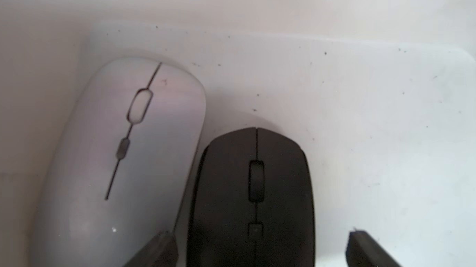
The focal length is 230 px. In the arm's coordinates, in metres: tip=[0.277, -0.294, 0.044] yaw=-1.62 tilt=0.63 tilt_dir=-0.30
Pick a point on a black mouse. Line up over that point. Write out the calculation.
Black mouse: at (251, 224)
Spot straight below the gripper: (258, 245)
Error right in the image ≈ -0.003 m
Error up in the image ≈ 0.008 m
Image right, in the arm's axes = (cos(yaw), sin(yaw)) = (cos(-1.62), sin(-1.62)) = (-0.049, -0.999)
Image up, in the arm's axes = (-sin(yaw), cos(yaw)) = (0.999, -0.049)
Move = error right · image right + error up · image up = -0.003 · (-0.049, -0.999) + 0.008 · (0.999, -0.049) = (0.008, 0.003) m
Goal = tip + move = (0.277, -0.294) + (0.008, 0.003) = (0.285, -0.291) m
Distance to move = √(0.008² + 0.003²) = 0.009 m
Lined up to begin with (within 0.02 m)? 0.009 < 0.02, so yes
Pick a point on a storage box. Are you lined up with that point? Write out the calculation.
Storage box: at (390, 125)
Spot straight below the gripper: (258, 245)
Error right in the image ≈ 0.088 m
Error up in the image ≈ 0.049 m
Image right, in the arm's axes = (cos(yaw), sin(yaw)) = (cos(-1.62), sin(-1.62)) = (-0.049, -0.999)
Image up, in the arm's axes = (-sin(yaw), cos(yaw)) = (0.999, -0.049)
Move = error right · image right + error up · image up = 0.088 · (-0.049, -0.999) + 0.049 · (0.999, -0.049) = (0.045, -0.090) m
Goal = tip + move = (0.277, -0.294) + (0.045, -0.090) = (0.322, -0.384) m
Distance to move = √(0.045² + (-0.090)²) = 0.101 m
Lined up (within 0.02 m)? 0.101 ≥ 0.02, so no
